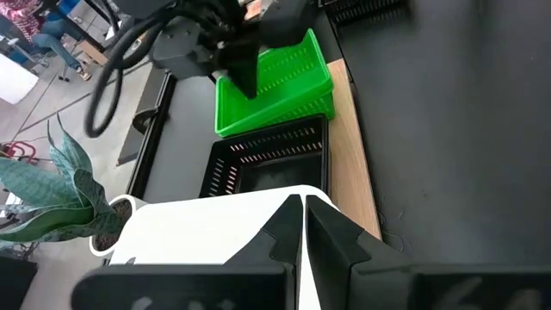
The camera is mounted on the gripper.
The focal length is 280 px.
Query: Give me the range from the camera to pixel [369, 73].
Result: Looks like 42.9cm.
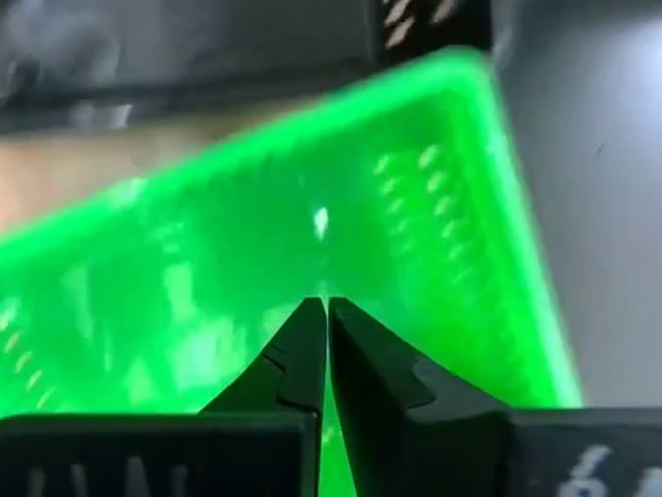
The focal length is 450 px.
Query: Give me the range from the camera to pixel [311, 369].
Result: Looks like 7.1cm.
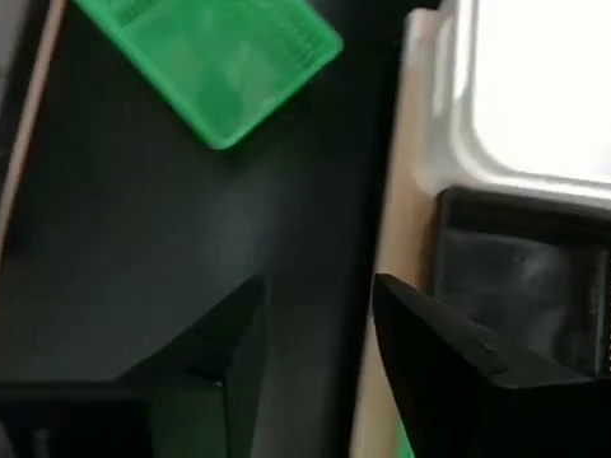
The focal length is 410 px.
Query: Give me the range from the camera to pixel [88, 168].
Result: Looks like 31.2cm.
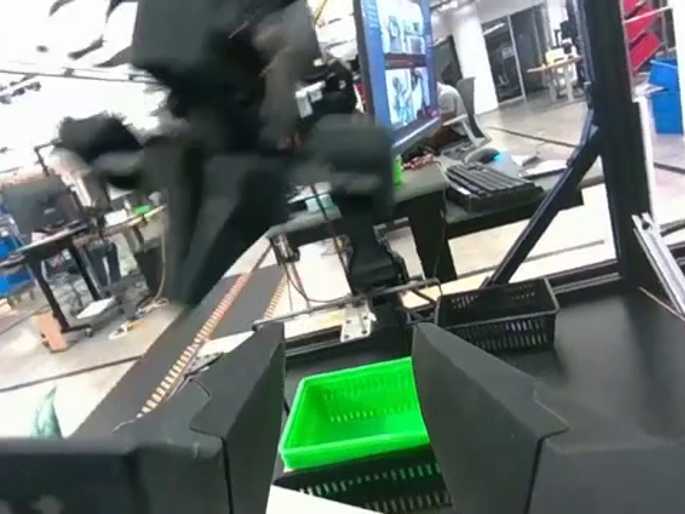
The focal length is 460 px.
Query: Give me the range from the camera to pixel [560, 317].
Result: Looks like 66.0cm.
